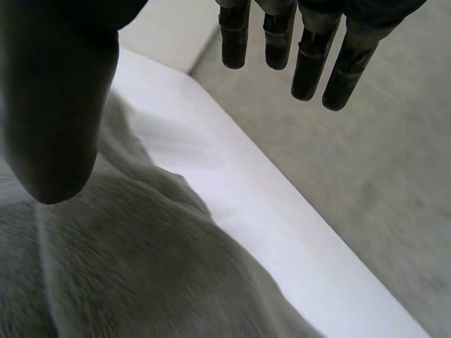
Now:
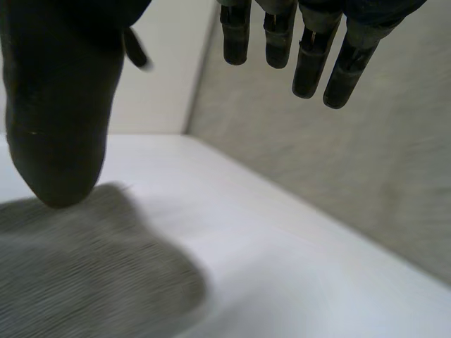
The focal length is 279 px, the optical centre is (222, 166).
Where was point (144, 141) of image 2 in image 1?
[149, 65]
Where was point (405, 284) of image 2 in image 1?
[357, 276]
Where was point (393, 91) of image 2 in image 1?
[415, 96]
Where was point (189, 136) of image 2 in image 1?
[192, 79]
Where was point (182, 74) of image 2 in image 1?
[210, 10]
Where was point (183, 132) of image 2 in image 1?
[187, 73]
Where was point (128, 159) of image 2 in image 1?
[130, 75]
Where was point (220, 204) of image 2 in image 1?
[211, 150]
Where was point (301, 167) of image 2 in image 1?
[297, 144]
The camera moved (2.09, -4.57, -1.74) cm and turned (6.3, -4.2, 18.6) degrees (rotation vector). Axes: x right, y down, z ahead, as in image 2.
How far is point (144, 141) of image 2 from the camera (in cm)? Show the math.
Match in image 1: (149, 65)
Lens distortion: small
With the camera's turn undone = (149, 65) rotated by (-6.3, 4.2, -18.6) degrees = (150, 123)
Disparity in y = 123 - 141 = -18 px
Pixels from centre = 123 - 166 = -43 px
Depth = (focal length * move down - pixels from centre * move ahead) / disparity = (279 * (-4.57) - (-43) * (-1.74)) / (-18) = (-1275.03 - 74.82) / (-18) = -1349.85 / (-18) = 75.0 cm
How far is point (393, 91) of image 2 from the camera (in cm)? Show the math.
Match in image 1: (415, 96)
Lens distortion: small
With the camera's turn undone = (415, 96) rotated by (-6.3, 4.2, -18.6) degrees = (410, 63)
Disparity in y = 63 - 91 = -28 px
Pixels from centre = 63 - 166 = -103 px
Depth = (focal length * move down - pixels from centre * move ahead) / disparity = (279 * (-4.57) - (-103) * (-1.74)) / (-28) = (-1275.03 - 179.22) / (-28) = -1454.25 / (-28) = 51.9 cm
